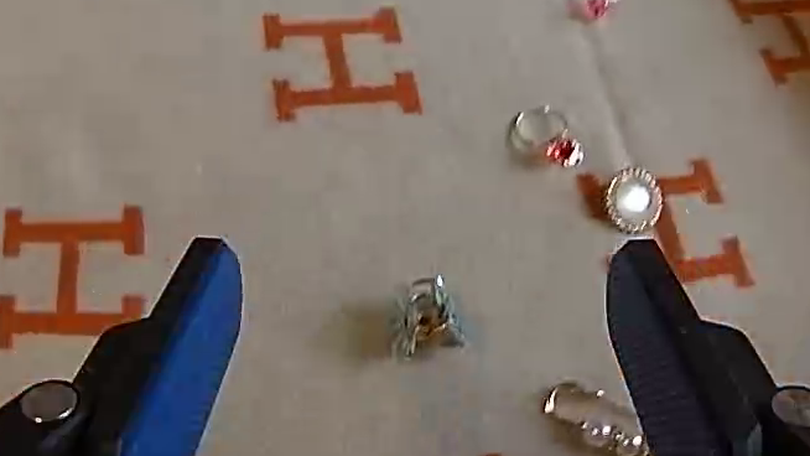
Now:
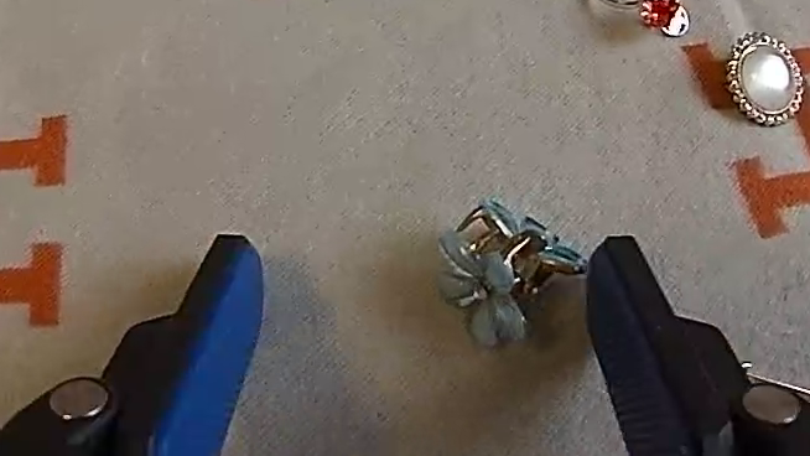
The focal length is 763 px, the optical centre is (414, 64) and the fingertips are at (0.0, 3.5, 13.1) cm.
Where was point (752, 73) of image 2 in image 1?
[622, 197]
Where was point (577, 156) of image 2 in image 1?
[494, 251]
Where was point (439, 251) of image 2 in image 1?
[397, 311]
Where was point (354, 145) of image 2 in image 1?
[344, 237]
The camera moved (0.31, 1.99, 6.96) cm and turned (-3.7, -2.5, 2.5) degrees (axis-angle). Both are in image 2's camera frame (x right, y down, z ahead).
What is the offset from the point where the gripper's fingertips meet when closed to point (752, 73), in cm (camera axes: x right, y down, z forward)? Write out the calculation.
Match in image 1: (622, 197)
Lens distortion: too large to triangulate
Depth by eye ≈ 14.7 cm
Right of the camera ≈ 7.0 cm
Down from the camera ≈ 0.2 cm
Offset = (right, down, depth) - fingertips = (7.0, 0.2, 14.7) - (0.0, 3.5, 13.1) = (7.0, -3.3, 1.6) cm
Is that point where the fingertips would close? no
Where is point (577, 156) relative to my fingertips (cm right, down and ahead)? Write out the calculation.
Match in image 1: (494, 251)
Lens distortion: small
Corrected for the turn = (494, 251) rotated by (3.7, 2.5, -2.5) degrees = (533, 196)
Disparity in x = 533 - 577 = -44 px
Pixels from centre = 533 - 414 = 119 px
Depth = (focal length × move right - pixels from centre × move ahead) / disparity = (763 × 0.31 - 119 × 6.96) / (-44) = (236.53 - 828.24) / (-44) = -591.71 / (-44) = 13.4 cm
Right of the camera = (x - centre x) × depth / focal length = (577 - 414) × 13.4 / 763 = 2.9 cm
Down from the camera = (y - centre y) × depth / focal length = (156 - 64) × 13.4 / 763 = 1.6 cm
Offset = (right, down, depth) - fingertips = (2.9, 1.6, 13.4) - (0.0, 3.5, 13.1) = (2.9, -1.9, 0.3) cm
Is that point where the fingertips would close? maybe
